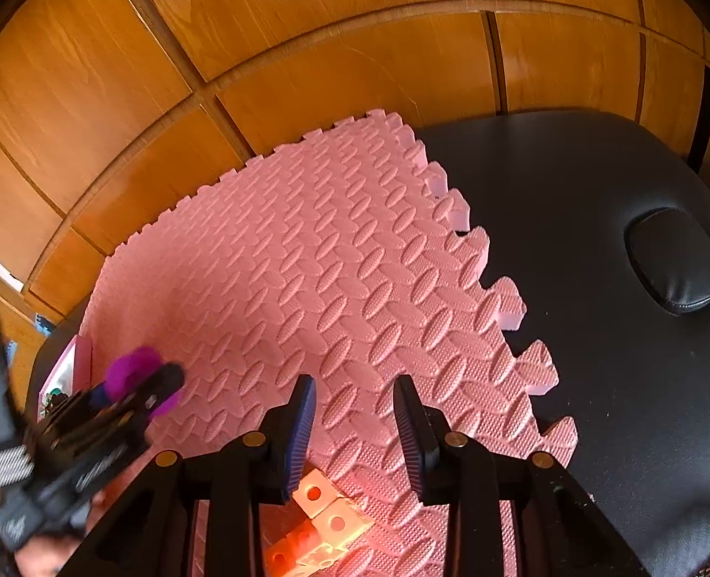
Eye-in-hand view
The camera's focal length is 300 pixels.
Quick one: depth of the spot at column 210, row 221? 326 mm
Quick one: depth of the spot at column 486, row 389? 140 mm
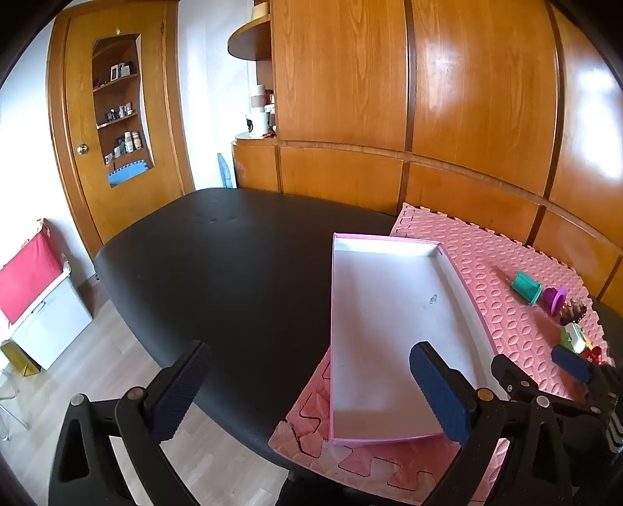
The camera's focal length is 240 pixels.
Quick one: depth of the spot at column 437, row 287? 317 mm
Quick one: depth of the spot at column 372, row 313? 284 mm
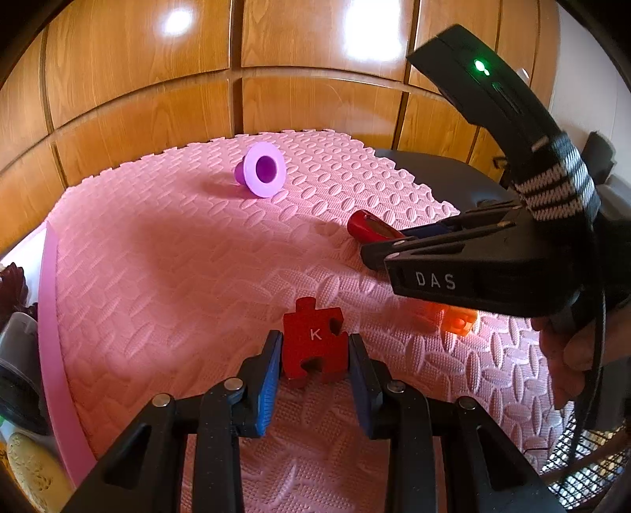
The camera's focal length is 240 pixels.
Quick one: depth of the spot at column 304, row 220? 210 mm
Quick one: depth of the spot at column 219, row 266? 164 mm
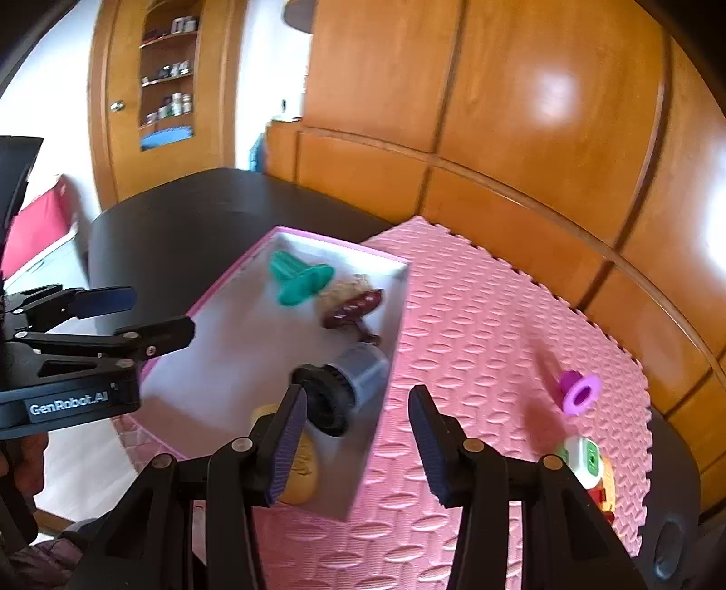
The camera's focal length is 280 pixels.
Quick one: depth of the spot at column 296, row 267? 286 mm
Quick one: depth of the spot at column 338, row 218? 545 mm
